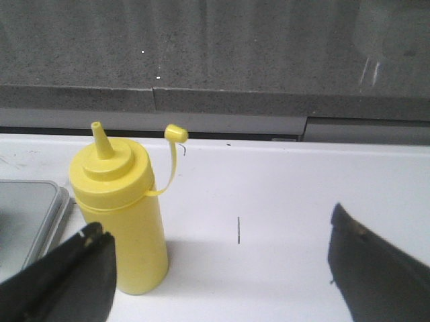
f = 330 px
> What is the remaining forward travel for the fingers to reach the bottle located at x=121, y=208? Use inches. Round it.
5 inches
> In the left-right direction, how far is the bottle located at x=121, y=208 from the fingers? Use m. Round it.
left: 0.07 metres
